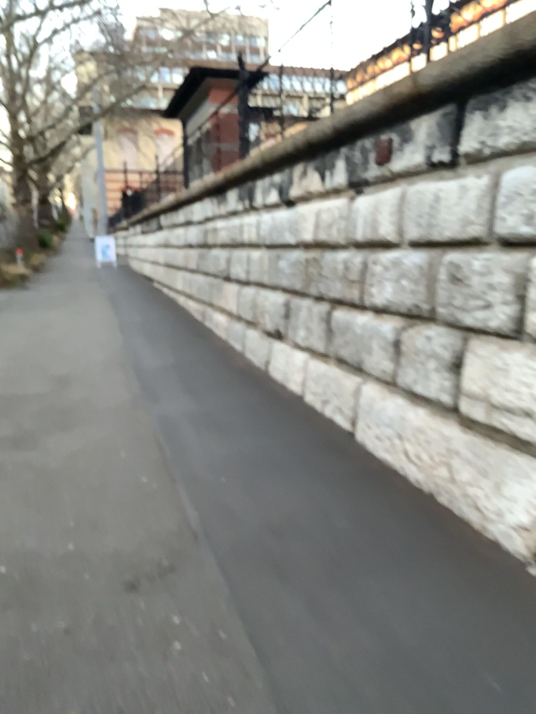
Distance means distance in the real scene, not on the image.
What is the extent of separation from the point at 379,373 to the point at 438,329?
788mm

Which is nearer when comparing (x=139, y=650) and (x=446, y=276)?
(x=139, y=650)

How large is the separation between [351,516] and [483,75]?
2.38 meters

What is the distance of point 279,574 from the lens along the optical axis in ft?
8.65

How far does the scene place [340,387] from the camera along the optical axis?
4.85m

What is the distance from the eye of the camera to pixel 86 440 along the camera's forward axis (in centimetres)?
446

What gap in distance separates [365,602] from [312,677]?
0.49 meters

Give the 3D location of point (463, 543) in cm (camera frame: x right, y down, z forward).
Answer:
(94, 94, 290)

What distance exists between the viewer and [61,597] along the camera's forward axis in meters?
2.51

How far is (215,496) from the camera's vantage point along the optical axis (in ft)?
11.3

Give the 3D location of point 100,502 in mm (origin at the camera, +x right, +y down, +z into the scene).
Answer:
(-942, 867, 3424)

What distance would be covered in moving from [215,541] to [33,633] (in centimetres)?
91

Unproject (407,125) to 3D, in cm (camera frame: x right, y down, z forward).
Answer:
(91, -145, 391)

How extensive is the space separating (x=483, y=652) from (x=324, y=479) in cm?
161

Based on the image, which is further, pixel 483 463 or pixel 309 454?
pixel 309 454

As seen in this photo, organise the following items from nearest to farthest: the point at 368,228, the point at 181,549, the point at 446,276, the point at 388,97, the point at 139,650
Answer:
the point at 139,650 < the point at 181,549 < the point at 446,276 < the point at 388,97 < the point at 368,228

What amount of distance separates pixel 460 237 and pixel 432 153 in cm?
65

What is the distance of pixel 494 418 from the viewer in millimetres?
2996

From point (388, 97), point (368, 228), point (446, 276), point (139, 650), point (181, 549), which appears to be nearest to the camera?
point (139, 650)

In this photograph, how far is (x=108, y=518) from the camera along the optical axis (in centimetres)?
321

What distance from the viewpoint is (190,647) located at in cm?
217

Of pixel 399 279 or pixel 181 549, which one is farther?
pixel 399 279

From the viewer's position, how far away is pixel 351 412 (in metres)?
4.58
